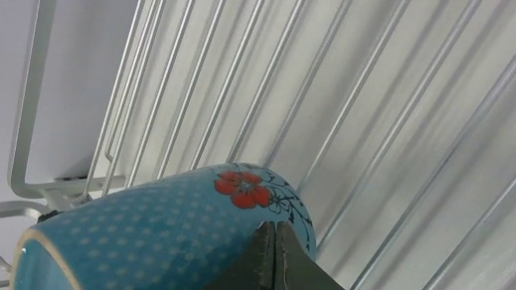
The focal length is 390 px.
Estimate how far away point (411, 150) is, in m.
0.195
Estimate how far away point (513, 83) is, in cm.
16.5
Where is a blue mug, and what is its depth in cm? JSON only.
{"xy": [156, 238], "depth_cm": 11.4}
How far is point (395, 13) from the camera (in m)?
0.191
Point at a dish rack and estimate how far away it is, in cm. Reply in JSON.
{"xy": [404, 79], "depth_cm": 19.3}
